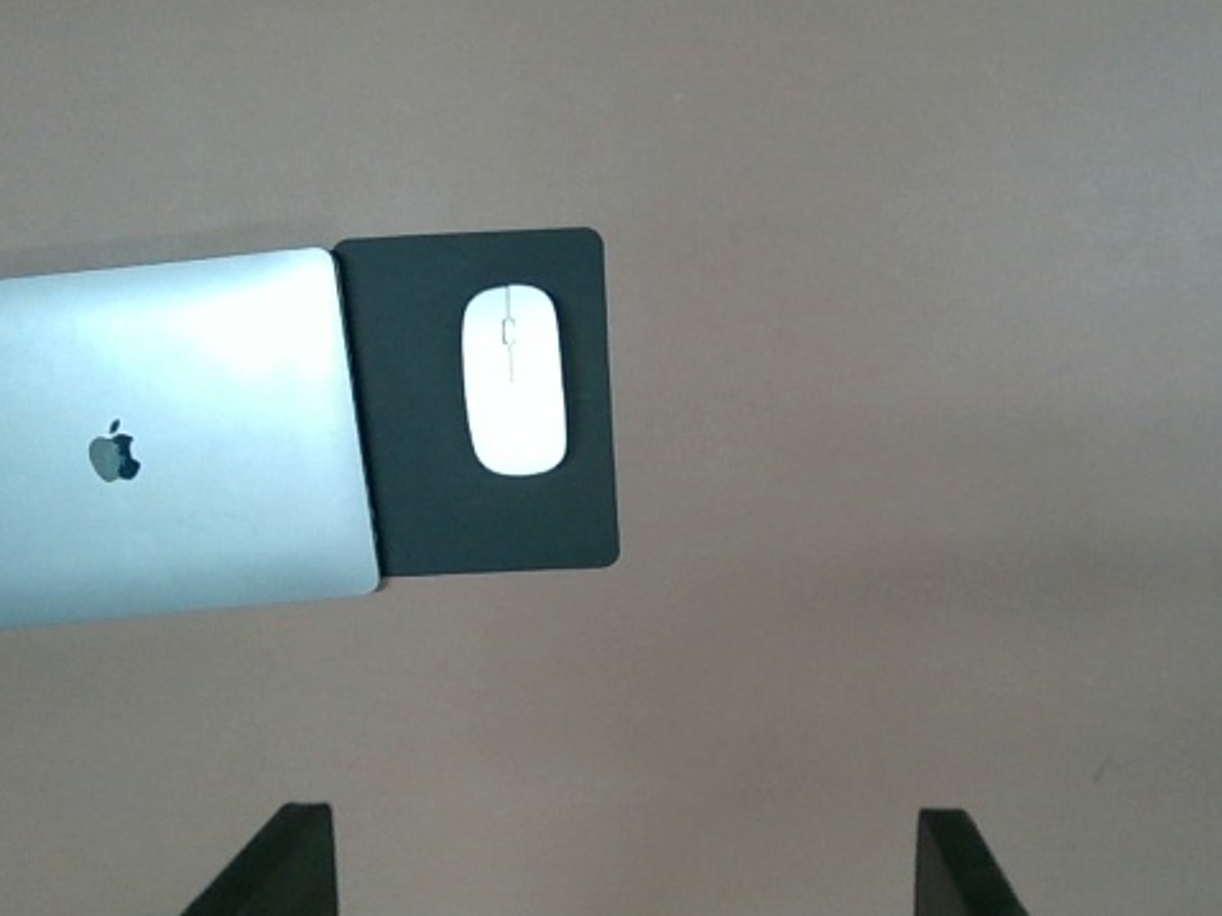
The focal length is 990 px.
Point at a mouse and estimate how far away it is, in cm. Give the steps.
Pixel: (511, 322)
Edge pixels: (508, 284), (519, 475)
Size in pixels = sqrt((519 - 508)^2 + (475 - 284)^2) = 191 px
True size: about 11.5 cm
Depth = focal length * true size / size in pixels = 990 * 11.5 / 191 = 59.6 cm
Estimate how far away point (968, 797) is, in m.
0.652
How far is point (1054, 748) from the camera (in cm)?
64.8
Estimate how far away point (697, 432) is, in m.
0.613
